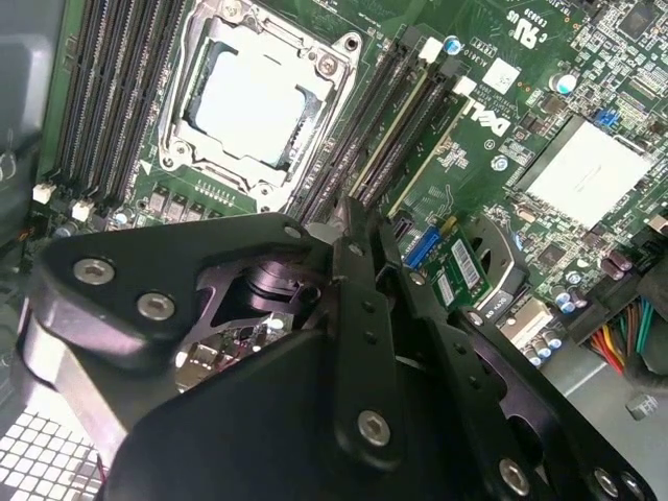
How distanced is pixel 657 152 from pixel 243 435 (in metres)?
0.24

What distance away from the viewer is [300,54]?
18.2cm

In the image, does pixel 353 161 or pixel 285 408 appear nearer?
pixel 285 408

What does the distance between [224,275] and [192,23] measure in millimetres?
138

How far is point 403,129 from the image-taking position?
0.652 ft

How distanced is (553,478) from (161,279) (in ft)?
0.30

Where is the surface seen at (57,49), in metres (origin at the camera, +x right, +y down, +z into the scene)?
(-0.127, -0.091, 0.188)

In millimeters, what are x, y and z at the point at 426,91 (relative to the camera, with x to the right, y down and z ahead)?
(43, -71, 188)

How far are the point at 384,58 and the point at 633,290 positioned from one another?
0.18m

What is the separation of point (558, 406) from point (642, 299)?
0.16 metres

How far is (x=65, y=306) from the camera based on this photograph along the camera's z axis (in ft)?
0.22

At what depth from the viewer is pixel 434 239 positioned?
0.22 m

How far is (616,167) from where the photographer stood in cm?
19.6

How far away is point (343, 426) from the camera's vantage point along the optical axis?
6.3 cm

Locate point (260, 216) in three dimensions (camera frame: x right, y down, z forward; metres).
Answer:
(-0.020, -0.009, 0.117)

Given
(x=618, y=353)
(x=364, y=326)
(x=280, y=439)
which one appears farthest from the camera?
(x=618, y=353)

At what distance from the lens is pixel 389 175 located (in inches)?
8.33

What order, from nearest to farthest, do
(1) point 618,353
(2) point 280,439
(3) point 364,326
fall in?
(2) point 280,439 → (3) point 364,326 → (1) point 618,353

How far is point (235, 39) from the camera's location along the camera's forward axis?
179 millimetres

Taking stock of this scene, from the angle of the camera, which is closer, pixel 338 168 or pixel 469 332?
pixel 469 332

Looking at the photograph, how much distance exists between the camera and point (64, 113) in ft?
0.66

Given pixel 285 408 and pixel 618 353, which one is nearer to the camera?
pixel 285 408

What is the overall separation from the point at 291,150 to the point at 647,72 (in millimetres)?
167
